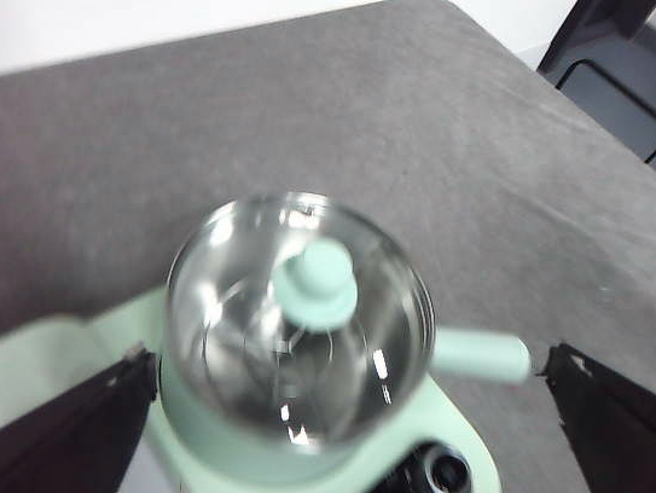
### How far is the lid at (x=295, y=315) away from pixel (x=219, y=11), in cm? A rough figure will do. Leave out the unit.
50

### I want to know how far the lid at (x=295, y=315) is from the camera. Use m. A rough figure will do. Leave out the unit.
0.29

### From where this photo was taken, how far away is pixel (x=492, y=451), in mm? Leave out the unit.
456

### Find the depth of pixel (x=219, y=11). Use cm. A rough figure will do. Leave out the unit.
66

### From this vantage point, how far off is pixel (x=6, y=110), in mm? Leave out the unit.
525

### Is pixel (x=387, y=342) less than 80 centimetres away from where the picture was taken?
Yep.

